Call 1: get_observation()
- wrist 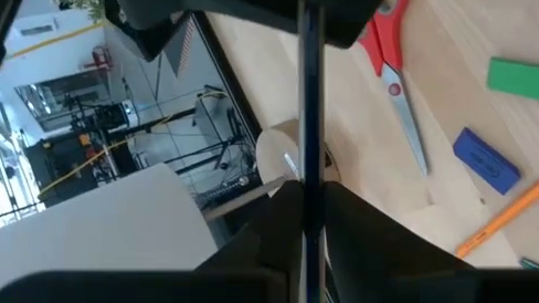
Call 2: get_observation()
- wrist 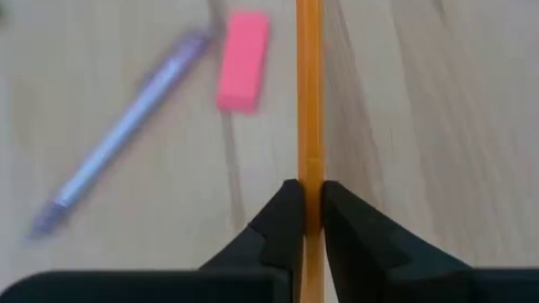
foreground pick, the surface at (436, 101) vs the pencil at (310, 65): the pencil at (310, 65)
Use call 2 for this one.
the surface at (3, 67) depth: 0.191 m
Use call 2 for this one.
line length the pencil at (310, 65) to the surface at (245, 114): 0.085 m
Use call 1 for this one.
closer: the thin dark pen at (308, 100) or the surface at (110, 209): the thin dark pen at (308, 100)
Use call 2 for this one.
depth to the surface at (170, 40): 0.184 m
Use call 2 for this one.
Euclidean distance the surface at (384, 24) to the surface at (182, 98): 0.109 m
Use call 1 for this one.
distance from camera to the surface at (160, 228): 0.324 m
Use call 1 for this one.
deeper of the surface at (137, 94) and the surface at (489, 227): the surface at (137, 94)
